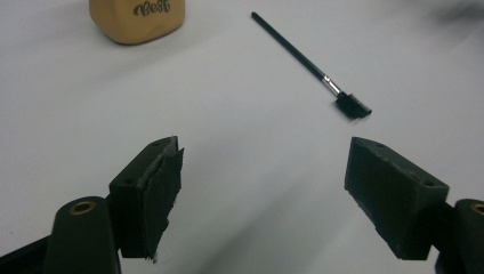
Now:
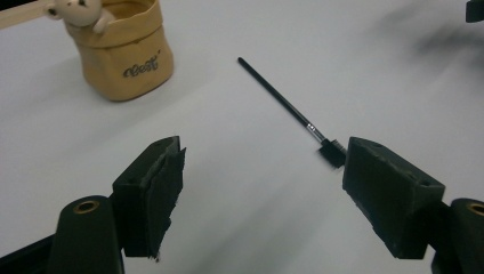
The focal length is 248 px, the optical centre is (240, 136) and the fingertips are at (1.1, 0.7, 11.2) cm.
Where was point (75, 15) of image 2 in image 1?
out of view
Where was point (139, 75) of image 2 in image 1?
[150, 16]
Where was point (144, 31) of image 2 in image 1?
out of view
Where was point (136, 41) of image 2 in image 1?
out of view
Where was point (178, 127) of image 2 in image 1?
[186, 82]
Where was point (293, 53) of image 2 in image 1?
[309, 12]
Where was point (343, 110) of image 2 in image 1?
[359, 67]
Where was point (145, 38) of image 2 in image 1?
out of view
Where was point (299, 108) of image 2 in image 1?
[314, 61]
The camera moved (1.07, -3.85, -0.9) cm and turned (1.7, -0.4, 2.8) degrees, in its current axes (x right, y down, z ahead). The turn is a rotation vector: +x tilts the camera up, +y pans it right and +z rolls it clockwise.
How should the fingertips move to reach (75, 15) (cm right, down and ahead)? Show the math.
Same point in image 1: out of view, so can't triangulate
Depth ~ 16.4 cm
Right of the camera = (x - centre x) * depth / focal length = (75 - 240) * 16.4 / 248 = -10.9 cm
Down from the camera = (y - centre y) * depth / focal length = (15 - 136) * 16.4 / 248 = -8.0 cm
From the fingertips = (right, down, depth) - fingertips = (-10.9, -8.0, 16.4) - (1.1, 0.7, 11.2) = (-12.0, -8.7, 5.2) cm
Would the fingertips close on that exact spot? no
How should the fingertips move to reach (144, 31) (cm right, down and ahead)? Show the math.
Same point in image 1: out of view, so can't triangulate
Depth ~ 20.0 cm
Right of the camera = (x - centre x) * depth / focal length = (144 - 240) * 20.0 / 248 = -7.7 cm
Down from the camera = (y - centre y) * depth / focal length = (31 - 136) * 20.0 / 248 = -8.5 cm
From the fingertips = (right, down, depth) - fingertips = (-7.7, -8.5, 20.0) - (1.1, 0.7, 11.2) = (-8.8, -9.2, 8.8) cm
Would the fingertips close on that exact spot? no
